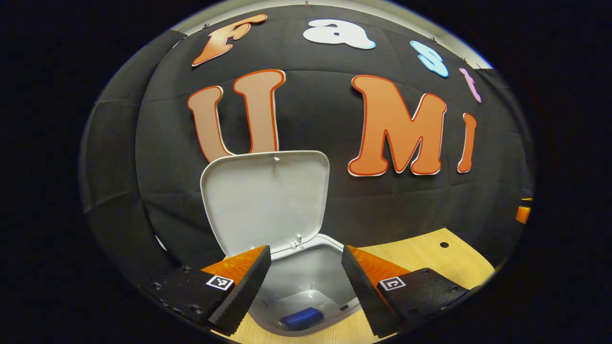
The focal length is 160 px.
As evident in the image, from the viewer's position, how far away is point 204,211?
1.478 ft

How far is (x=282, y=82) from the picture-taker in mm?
294

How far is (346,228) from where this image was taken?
483mm

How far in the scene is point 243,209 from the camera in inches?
7.88

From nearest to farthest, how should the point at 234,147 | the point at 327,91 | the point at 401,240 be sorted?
the point at 327,91 → the point at 234,147 → the point at 401,240

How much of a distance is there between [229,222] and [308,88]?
1.207ft

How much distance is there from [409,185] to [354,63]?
1.485ft

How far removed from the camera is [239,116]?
345 millimetres

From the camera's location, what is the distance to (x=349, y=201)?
43.7 cm

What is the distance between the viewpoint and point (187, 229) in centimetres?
45.9

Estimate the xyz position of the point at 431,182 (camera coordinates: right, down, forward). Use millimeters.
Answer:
(444, 28, 413)

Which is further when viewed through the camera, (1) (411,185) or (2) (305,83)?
(1) (411,185)

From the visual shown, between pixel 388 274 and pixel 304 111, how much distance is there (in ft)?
1.237

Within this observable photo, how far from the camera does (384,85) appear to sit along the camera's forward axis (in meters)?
0.311

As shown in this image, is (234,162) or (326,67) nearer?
(234,162)

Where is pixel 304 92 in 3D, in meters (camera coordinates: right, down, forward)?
(-0.005, -0.231, 0.327)

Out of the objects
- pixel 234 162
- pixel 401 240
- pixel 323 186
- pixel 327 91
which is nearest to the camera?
pixel 234 162

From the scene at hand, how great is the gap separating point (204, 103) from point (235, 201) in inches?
14.42

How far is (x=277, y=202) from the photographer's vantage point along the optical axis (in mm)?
234

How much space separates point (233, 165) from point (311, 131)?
24.1cm

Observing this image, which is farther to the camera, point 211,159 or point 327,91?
point 211,159

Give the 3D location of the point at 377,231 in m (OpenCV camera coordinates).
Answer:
(0.270, 0.243, 0.499)

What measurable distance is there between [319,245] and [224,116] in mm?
439
